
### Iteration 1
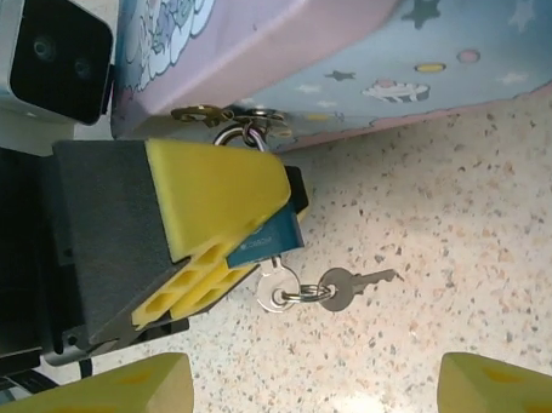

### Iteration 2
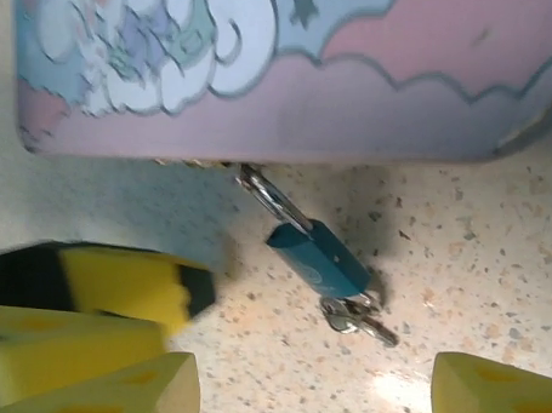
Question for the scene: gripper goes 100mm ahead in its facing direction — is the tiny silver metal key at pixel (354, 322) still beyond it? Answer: No
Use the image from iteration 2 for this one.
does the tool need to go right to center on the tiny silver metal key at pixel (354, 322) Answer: Yes
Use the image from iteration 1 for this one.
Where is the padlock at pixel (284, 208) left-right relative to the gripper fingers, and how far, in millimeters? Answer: Left: 9mm
